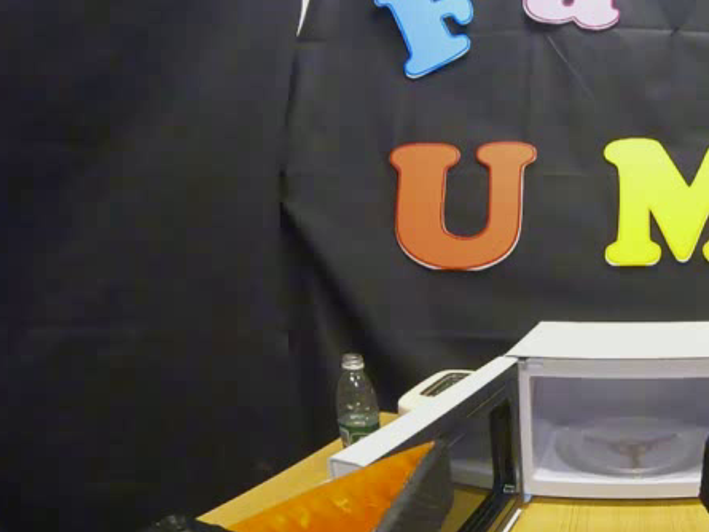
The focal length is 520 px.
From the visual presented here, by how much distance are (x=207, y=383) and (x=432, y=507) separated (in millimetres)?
949

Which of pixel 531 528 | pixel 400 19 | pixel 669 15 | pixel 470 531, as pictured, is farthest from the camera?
pixel 400 19

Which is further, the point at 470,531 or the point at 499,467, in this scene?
the point at 499,467

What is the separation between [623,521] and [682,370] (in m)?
0.22

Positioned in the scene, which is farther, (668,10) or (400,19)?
(400,19)

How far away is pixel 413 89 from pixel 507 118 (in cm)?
23.0

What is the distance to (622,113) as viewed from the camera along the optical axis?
88.1 centimetres

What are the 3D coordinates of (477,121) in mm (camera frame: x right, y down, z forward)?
(245, -343, 1010)

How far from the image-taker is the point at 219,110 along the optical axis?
1012mm

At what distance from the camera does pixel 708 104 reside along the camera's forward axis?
79.4 centimetres

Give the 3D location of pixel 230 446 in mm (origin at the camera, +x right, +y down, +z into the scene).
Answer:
(-303, 421, 1019)

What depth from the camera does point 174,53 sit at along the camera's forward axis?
36.22 inches

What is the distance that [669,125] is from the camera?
83.4 cm

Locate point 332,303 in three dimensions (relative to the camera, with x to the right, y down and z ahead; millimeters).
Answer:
(-52, 92, 1131)

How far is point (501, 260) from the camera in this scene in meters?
0.98

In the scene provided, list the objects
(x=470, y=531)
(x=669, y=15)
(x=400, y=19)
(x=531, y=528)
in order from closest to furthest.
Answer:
(x=470, y=531), (x=531, y=528), (x=669, y=15), (x=400, y=19)

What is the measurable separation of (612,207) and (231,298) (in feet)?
2.63

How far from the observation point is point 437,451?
0.500 ft

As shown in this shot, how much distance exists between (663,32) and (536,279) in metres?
0.68

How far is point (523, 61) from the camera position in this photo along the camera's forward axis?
971 millimetres

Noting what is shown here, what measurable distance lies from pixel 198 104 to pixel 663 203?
96.8 centimetres

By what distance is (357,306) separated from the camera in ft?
3.59

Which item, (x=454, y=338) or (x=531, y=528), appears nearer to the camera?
(x=531, y=528)
